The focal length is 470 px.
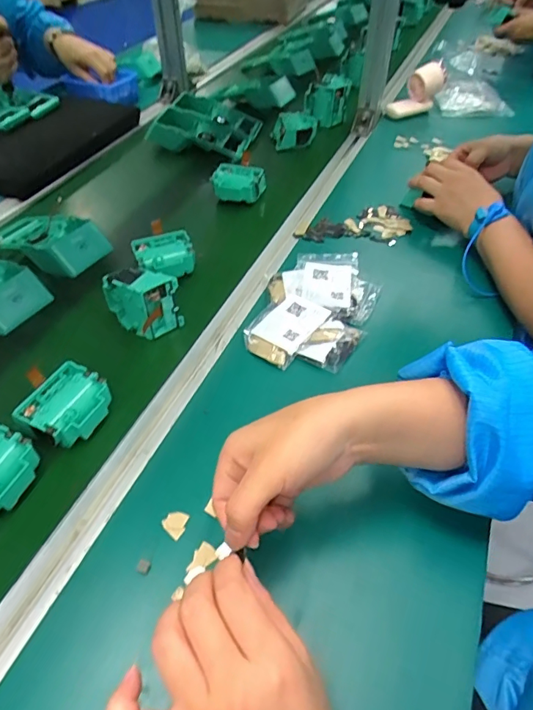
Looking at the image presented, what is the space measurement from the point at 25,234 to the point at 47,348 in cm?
21.5

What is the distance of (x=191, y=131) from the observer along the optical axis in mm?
852

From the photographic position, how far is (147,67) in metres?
1.061

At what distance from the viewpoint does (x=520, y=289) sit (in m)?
0.555

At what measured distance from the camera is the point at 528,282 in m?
0.542

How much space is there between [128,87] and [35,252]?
1.974 ft

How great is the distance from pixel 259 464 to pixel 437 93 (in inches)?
38.26

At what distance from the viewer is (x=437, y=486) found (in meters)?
0.358

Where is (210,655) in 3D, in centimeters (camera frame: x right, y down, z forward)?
(-2.8, 15.1, 23.3)

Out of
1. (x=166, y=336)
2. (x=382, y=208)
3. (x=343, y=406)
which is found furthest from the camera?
(x=382, y=208)

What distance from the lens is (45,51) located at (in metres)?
1.057

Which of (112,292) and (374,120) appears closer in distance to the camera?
(112,292)

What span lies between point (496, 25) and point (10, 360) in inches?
53.34

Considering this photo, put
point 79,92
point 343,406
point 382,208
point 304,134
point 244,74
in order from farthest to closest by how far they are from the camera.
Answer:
point 244,74 → point 79,92 → point 304,134 → point 382,208 → point 343,406

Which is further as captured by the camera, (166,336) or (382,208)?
(382,208)

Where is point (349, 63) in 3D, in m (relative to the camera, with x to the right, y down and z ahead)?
(0.180, -0.632, 1.012)

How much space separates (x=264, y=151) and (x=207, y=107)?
0.144 metres

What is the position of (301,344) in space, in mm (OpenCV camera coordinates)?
(40, -12, 534)

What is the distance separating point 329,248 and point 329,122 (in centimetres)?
40.1

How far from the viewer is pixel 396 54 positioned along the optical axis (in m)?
1.153

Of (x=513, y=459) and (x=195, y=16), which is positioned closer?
(x=513, y=459)

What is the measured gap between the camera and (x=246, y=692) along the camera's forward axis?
227 mm

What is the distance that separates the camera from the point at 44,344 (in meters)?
0.569
